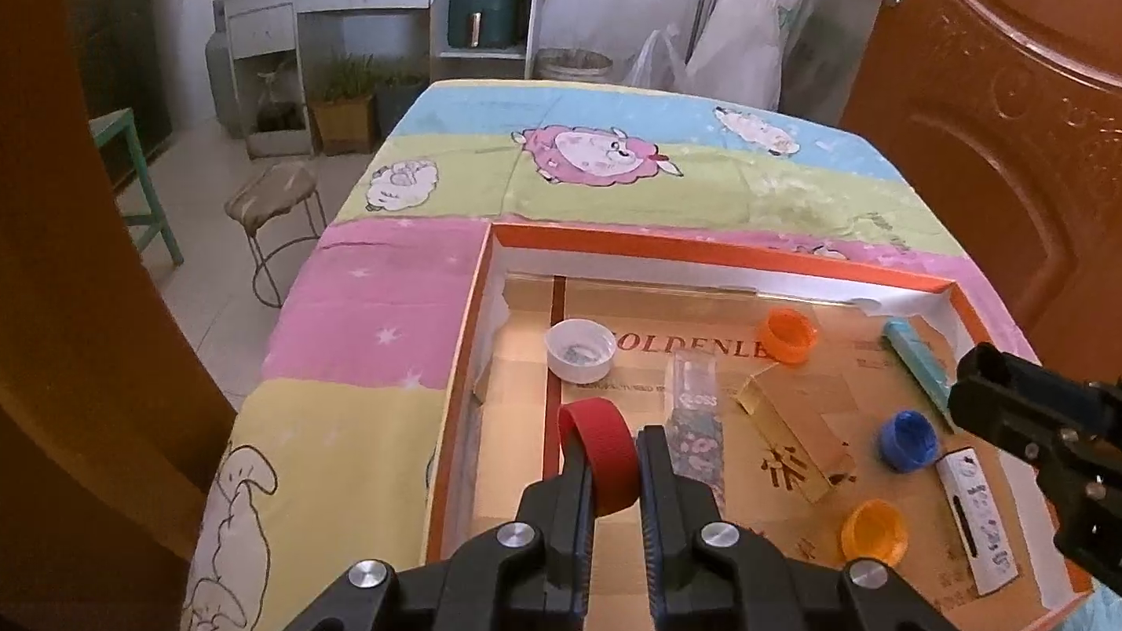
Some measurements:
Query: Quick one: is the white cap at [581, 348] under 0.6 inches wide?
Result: No
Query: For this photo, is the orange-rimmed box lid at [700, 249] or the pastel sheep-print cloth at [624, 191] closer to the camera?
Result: The orange-rimmed box lid
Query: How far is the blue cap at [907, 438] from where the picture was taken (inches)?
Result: Approx. 7.8 inches
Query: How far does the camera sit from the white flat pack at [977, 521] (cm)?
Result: Approx. 16.7 centimeters
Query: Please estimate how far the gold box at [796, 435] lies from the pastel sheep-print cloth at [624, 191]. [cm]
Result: Approx. 21.4 centimeters
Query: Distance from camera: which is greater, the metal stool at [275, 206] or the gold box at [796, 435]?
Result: The metal stool
